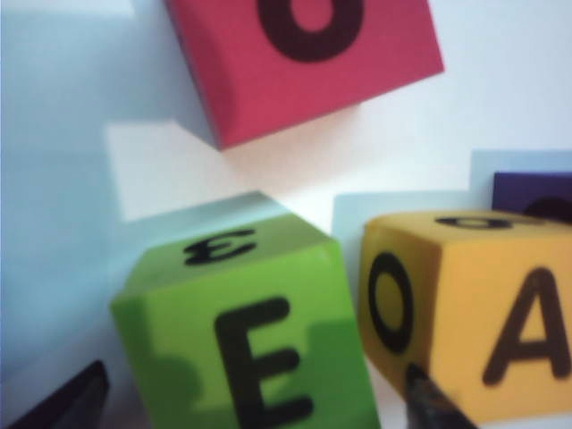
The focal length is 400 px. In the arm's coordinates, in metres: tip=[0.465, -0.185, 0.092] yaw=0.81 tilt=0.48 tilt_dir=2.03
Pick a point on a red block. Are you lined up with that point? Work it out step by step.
Red block: pixel (305, 58)
Going straight down, the gripper lands at: (253, 378)
Gap right in the picture ≈ 0.007 m
Gap up in the picture ≈ 0.071 m
Picture right, in the arm's axes = (cos(yaw), sin(yaw)) = (cos(0.81), sin(0.81)) = (0.689, 0.724)
Picture up, in the arm's axes = (-sin(yaw), cos(yaw)) = (-0.724, 0.689)
Move = gap right · picture right + gap up · picture up = 0.007 · (0.689, 0.724) + 0.071 · (-0.724, 0.689) = (-0.047, 0.054) m
Goal = tip + move = (0.465, -0.185) + (-0.047, 0.054) = (0.418, -0.131) m
Distance to move = √((-0.047)² + 0.054²) = 0.072 m
Lined up (within 0.02 m)? 0.072 ≥ 0.02, so no
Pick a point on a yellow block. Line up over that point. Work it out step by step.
Yellow block: pixel (473, 314)
Going straight down, the gripper lands at: (253, 378)
Gap right in the picture ≈ 0.053 m
Gap up in the picture ≈ 0.016 m
Picture right, in the arm's axes = (cos(yaw), sin(yaw)) = (cos(0.81), sin(0.81)) = (0.689, 0.724)
Picture up, in the arm's axes = (-sin(yaw), cos(yaw)) = (-0.724, 0.689)
Move = gap right · picture right + gap up · picture up = 0.053 · (0.689, 0.724) + 0.016 · (-0.724, 0.689) = (0.025, 0.049) m
Goal = tip + move = (0.465, -0.185) + (0.025, 0.049) = (0.490, -0.136) m
Distance to move = √(0.025² + 0.049²) = 0.055 m
Lined up already (within 0.02 m)? 0.055 ≥ 0.02, so no
